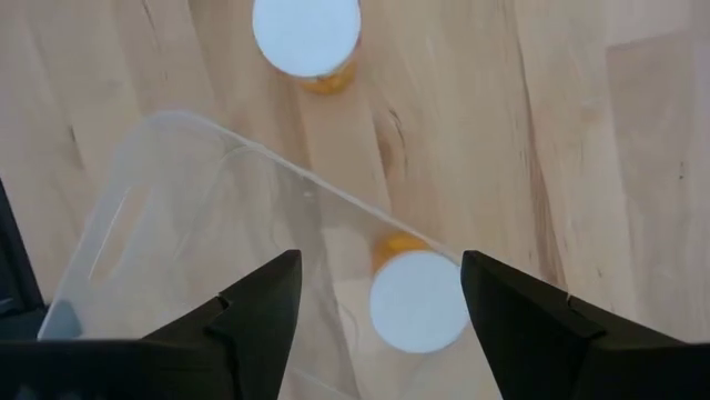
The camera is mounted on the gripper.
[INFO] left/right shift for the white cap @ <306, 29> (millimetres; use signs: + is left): 30
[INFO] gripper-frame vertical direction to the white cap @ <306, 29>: up
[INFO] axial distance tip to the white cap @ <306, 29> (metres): 0.065
